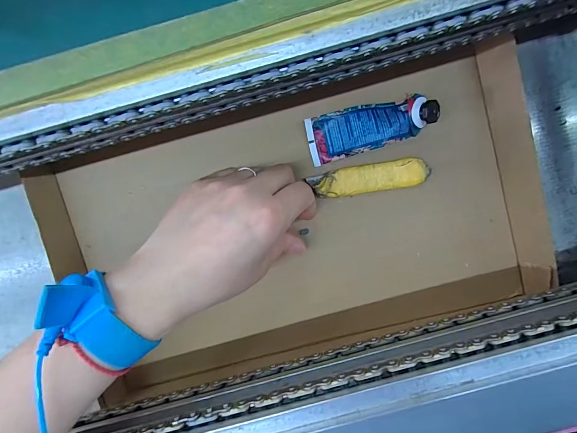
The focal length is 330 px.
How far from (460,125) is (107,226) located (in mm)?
304

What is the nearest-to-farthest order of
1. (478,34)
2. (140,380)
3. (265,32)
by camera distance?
1. (265,32)
2. (478,34)
3. (140,380)

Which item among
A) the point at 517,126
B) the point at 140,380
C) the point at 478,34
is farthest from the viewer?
the point at 140,380

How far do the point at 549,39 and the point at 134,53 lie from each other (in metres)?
0.311

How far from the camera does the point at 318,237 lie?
26.9 centimetres

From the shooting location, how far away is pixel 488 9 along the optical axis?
16.1cm

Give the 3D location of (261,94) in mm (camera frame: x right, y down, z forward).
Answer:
(-16, -72, 192)

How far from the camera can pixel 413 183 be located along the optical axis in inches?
10.21

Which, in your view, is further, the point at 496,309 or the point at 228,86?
the point at 496,309

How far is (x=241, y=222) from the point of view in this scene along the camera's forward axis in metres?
0.187

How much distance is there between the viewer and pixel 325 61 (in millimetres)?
164

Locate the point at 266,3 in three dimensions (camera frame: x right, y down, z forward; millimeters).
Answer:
(-10, -95, 145)

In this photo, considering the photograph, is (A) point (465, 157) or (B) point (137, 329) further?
(A) point (465, 157)

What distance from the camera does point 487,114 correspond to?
0.844ft

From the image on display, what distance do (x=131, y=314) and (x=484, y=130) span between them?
11.01 inches

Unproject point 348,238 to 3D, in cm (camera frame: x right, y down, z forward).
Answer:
(5.0, 1.9, 27.1)

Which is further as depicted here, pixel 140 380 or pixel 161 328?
pixel 140 380

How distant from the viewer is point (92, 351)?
0.158 m

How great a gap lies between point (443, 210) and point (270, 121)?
216 mm

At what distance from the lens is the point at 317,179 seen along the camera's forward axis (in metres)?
0.262

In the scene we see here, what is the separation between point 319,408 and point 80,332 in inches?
4.94

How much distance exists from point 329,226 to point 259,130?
0.169 metres

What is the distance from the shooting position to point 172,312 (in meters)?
0.178
